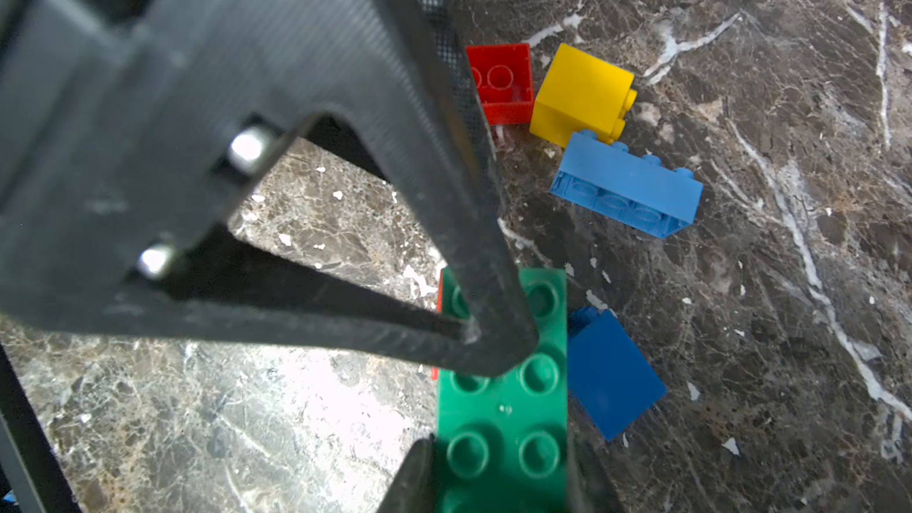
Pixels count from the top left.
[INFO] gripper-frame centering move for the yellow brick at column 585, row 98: 42 mm to the right, 61 mm up
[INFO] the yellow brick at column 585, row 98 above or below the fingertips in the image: above
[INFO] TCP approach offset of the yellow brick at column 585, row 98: 127 mm
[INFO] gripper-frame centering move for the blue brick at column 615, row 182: 54 mm to the right, 30 mm up
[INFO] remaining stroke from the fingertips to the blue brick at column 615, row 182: 104 mm
